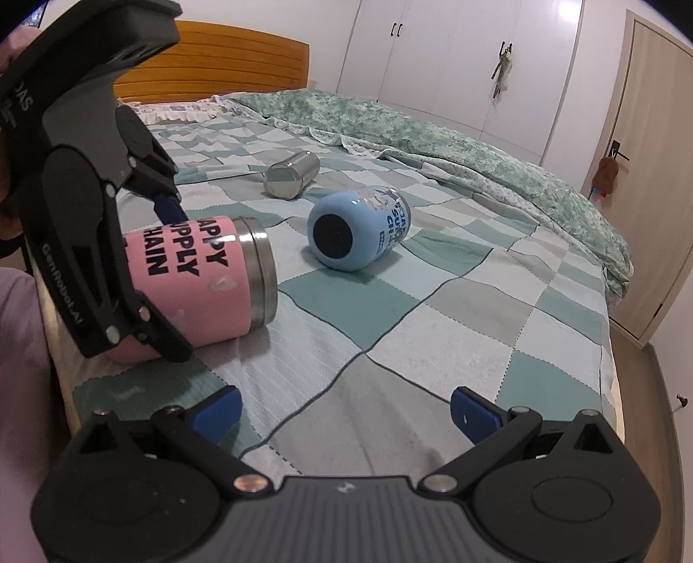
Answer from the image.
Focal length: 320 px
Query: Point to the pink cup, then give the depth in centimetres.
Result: <204, 277>, 16.0cm
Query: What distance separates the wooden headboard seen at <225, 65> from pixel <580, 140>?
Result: 215.8cm
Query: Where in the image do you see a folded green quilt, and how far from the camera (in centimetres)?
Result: <433, 130>, 94.4cm
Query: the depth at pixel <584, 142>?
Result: 133.5cm
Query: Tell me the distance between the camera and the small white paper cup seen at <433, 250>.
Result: Not in view
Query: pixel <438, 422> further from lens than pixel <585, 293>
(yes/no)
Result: No
